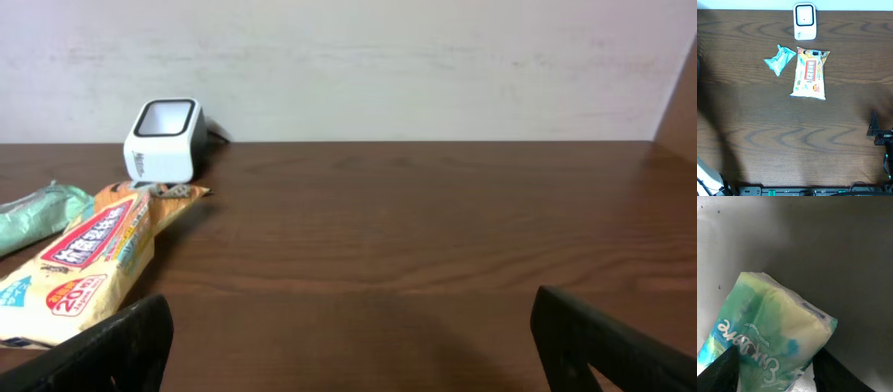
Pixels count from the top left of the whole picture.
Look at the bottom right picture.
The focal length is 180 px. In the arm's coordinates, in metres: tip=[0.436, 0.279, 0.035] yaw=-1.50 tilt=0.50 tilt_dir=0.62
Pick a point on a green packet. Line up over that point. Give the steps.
Green packet: pixel (773, 326)
Spot straight below the gripper: (772, 356)
Error right in the picture ≈ 0.006 m
Error up in the picture ≈ 0.021 m
Picture right, in the arm's axes = (cos(yaw), sin(yaw)) = (cos(-1.50), sin(-1.50)) = (0.071, -0.997)
Picture up, in the arm's axes = (-sin(yaw), cos(yaw)) = (0.997, 0.071)
Move = error right × picture right + error up × picture up = 0.006 × (0.071, -0.997) + 0.021 × (0.997, 0.071) = (0.021, -0.004) m
New position = tip + move = (0.436, 0.279) + (0.021, -0.004) = (0.457, 0.275) m
Distance to move = √(0.021² + (-0.004)²) = 0.021 m
Already lined up (within 0.02 m)? 0.021 ≥ 0.02, so no
